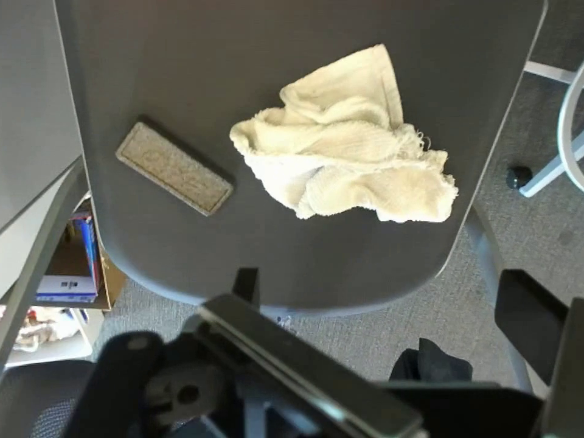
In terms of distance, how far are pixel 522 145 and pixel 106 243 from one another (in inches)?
56.35

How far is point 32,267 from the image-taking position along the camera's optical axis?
0.39 metres

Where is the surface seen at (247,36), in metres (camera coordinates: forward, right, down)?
(0.451, -0.045, -0.184)

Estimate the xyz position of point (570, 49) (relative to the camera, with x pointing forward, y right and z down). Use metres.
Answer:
(1.290, 0.809, -0.492)

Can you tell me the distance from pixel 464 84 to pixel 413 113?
63 millimetres

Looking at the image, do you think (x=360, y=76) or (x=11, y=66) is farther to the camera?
(x=11, y=66)

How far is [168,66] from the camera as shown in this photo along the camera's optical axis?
46.2cm

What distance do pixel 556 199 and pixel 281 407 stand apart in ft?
6.05

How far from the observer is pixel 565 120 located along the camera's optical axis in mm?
1205

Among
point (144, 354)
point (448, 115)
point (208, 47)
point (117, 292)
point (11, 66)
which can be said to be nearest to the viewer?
point (144, 354)

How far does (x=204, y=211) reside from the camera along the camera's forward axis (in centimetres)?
52.9

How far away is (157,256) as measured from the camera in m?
0.57

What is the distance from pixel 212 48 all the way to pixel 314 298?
35.7cm

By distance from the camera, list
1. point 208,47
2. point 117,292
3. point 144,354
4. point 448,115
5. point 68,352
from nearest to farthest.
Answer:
point 144,354 < point 208,47 < point 448,115 < point 117,292 < point 68,352

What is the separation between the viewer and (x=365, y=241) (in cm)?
59.9

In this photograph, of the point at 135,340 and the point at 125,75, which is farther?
the point at 125,75

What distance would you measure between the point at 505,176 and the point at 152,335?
1.70 m

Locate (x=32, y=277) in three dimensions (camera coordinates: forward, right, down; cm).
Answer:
(38.8, -22.4, 5.0)

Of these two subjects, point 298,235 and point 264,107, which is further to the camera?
point 298,235

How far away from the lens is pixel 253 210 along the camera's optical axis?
54.9cm

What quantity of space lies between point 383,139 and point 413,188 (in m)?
0.08

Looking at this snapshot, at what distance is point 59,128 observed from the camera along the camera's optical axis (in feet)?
2.79

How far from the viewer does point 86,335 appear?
54.73 inches
